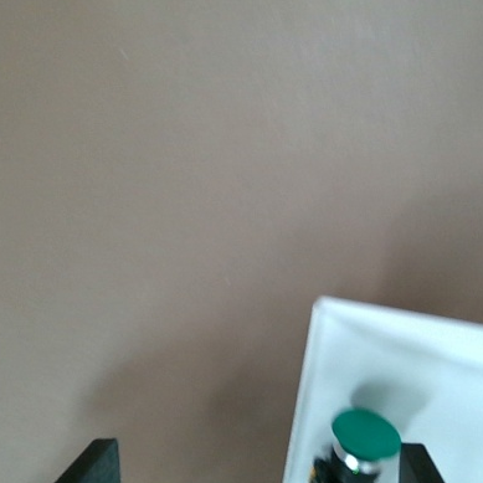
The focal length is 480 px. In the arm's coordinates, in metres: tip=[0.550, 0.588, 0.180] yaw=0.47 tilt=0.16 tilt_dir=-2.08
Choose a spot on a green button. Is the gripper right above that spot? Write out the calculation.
Green button: at (364, 433)
Where the gripper would land: (311, 310)
Gap right in the picture ≈ 0.036 m
Gap up in the picture ≈ -0.024 m
Picture right, in the arm's axes = (cos(yaw), sin(yaw)) = (cos(0.47), sin(0.47)) = (0.892, 0.453)
Picture up, in the arm's axes = (-sin(yaw), cos(yaw)) = (-0.453, 0.892)
Move = gap right * picture right + gap up * picture up = 0.036 * (0.892, 0.453) + (-0.024) * (-0.453, 0.892) = (0.043, -0.005) m
Target = tip + move = (0.550, 0.588) + (0.043, -0.005) = (0.593, 0.583) m
Length of the move = sqrt(0.043^2 + (-0.005)^2) = 0.043 m
Lined up (within 0.02 m)? 0.043 >= 0.02, so no
